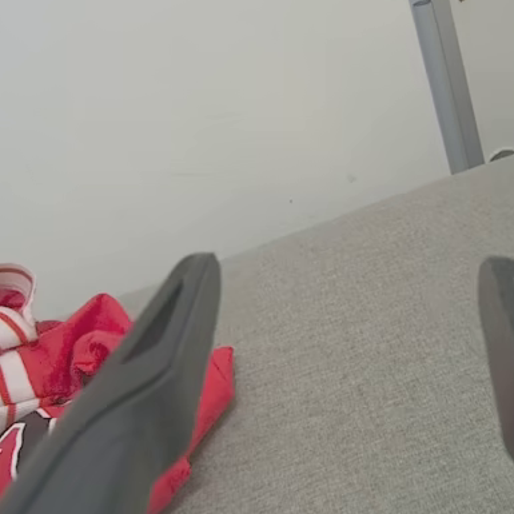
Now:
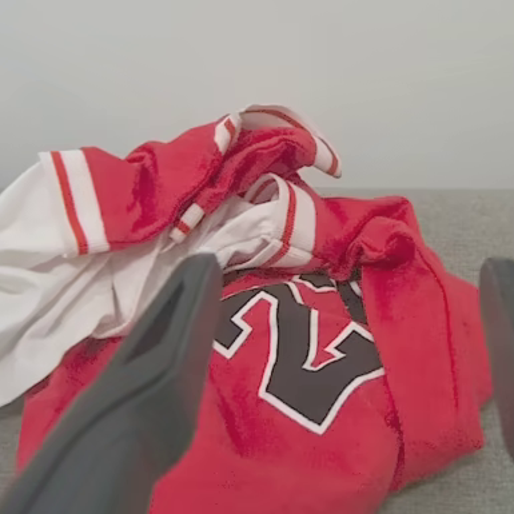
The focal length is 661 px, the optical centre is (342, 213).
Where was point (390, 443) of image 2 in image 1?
hidden
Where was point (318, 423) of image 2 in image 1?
hidden
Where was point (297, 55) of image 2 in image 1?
[58, 182]
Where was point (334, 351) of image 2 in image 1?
hidden
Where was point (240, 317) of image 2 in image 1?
out of view
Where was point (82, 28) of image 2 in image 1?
out of view
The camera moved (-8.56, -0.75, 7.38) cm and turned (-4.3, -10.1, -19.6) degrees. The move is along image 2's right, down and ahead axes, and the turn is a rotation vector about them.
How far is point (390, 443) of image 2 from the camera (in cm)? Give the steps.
Same point in image 1: hidden, so can't triangulate
Depth by eye ≈ 21.6 cm
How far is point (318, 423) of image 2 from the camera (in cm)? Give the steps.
Same point in image 1: hidden, so can't triangulate
Depth by eye ≈ 22.7 cm
